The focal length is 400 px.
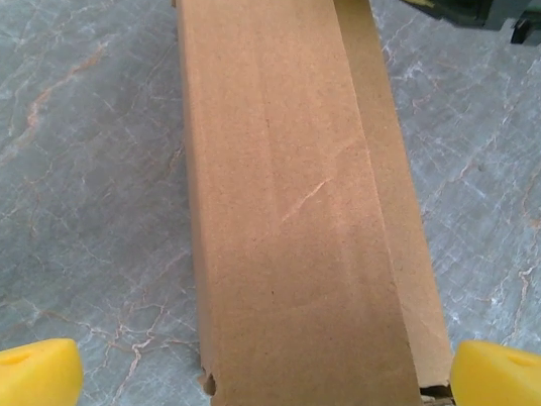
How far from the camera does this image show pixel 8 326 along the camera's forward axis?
23.9 centimetres

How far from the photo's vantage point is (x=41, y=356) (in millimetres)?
79

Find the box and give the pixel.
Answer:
[285,220]

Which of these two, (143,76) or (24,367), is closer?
(24,367)

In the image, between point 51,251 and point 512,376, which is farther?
point 51,251

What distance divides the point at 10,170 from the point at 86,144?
0.173ft

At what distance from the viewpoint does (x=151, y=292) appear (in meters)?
0.259

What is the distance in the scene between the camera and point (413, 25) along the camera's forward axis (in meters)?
0.372

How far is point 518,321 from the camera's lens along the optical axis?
29.7 cm

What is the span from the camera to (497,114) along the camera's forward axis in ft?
1.169

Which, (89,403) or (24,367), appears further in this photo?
(89,403)

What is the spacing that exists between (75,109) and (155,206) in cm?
9.7

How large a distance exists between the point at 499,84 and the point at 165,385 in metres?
0.375

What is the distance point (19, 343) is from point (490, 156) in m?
0.378

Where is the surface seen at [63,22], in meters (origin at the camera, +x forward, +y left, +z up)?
(0.312, 0.165, 0.143)

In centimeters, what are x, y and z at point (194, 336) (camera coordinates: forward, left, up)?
(25.5, 5.0, -8.7)

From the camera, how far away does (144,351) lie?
248 millimetres

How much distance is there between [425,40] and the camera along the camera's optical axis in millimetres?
369
